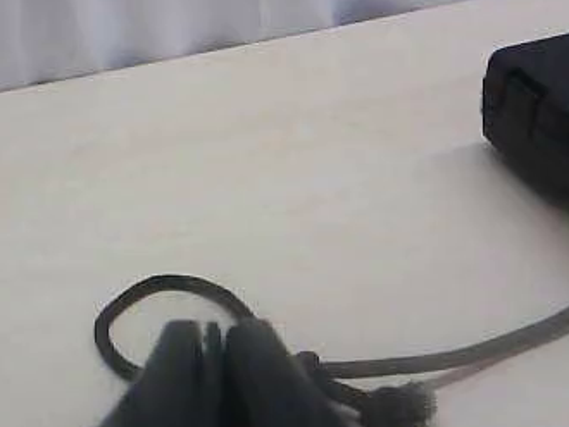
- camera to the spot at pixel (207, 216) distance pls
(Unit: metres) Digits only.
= 0.484
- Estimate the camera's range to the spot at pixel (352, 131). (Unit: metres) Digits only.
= 0.555
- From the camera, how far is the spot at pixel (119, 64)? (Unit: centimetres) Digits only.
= 68.5
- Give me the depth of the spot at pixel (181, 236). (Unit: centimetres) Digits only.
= 47.0
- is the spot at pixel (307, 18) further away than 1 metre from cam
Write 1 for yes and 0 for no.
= 0
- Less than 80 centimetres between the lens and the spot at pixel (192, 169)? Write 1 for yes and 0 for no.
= 1
